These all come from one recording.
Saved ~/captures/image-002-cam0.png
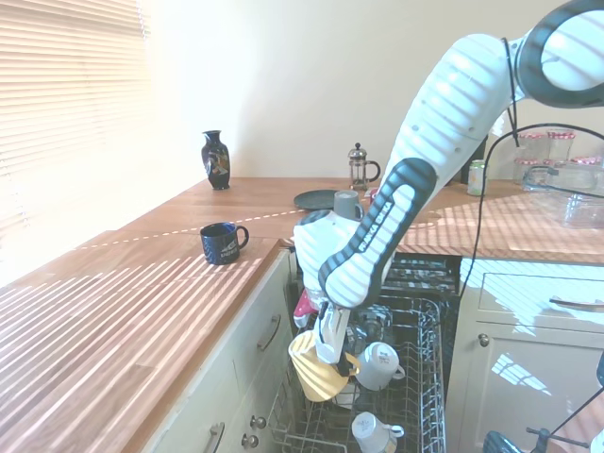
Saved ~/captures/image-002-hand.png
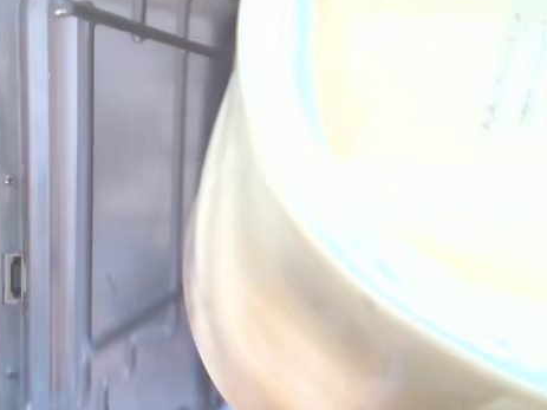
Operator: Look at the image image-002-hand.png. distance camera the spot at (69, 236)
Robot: 43.3 cm
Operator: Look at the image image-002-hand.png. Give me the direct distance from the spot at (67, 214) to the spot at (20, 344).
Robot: 8.9 cm
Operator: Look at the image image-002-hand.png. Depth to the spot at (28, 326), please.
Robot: 44.4 cm
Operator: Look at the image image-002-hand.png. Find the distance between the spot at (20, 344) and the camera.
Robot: 44.6 cm
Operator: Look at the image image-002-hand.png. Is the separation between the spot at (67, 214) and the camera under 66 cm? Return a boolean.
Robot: True
